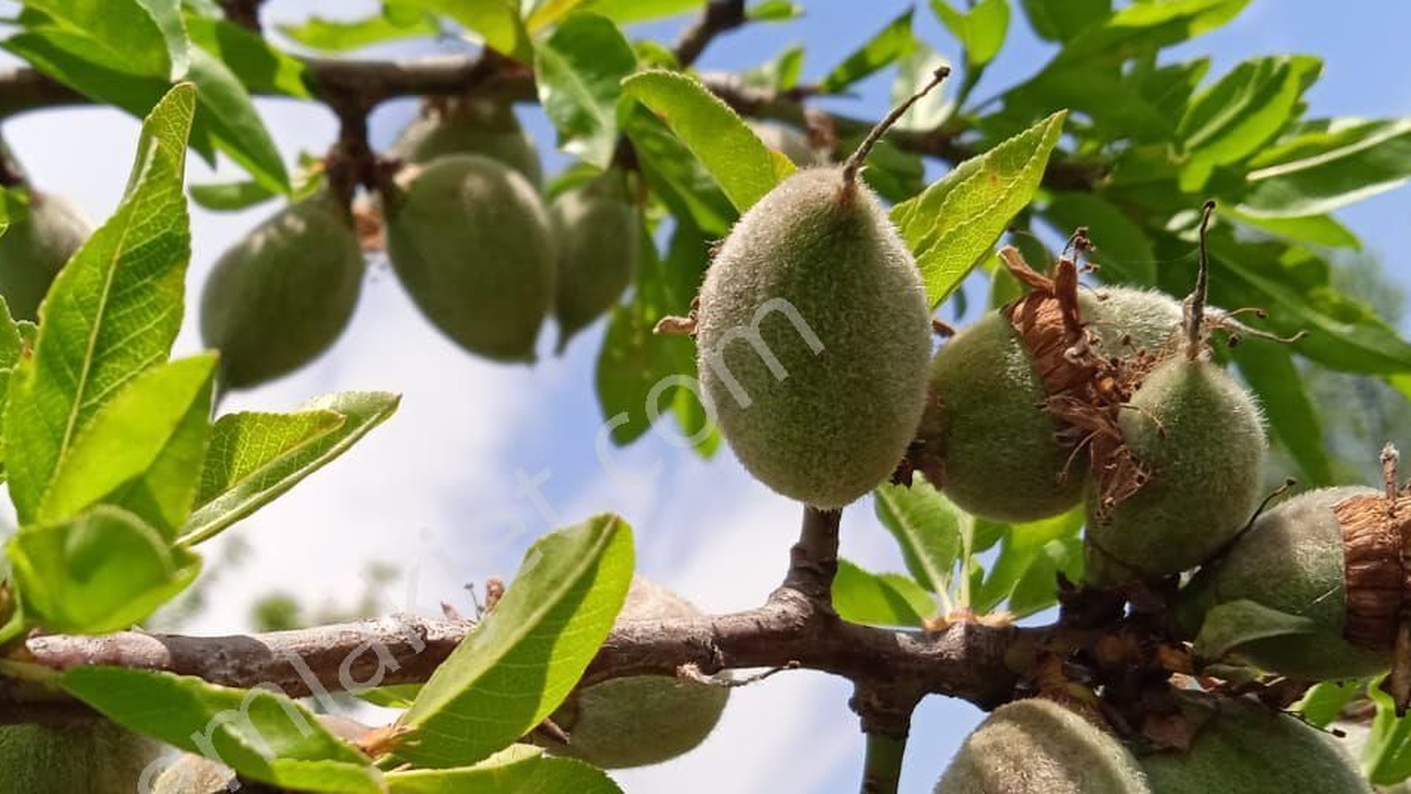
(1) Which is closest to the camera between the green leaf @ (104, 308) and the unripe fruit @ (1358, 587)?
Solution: The green leaf
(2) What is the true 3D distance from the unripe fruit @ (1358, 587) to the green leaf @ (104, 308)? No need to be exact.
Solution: 10 centimetres
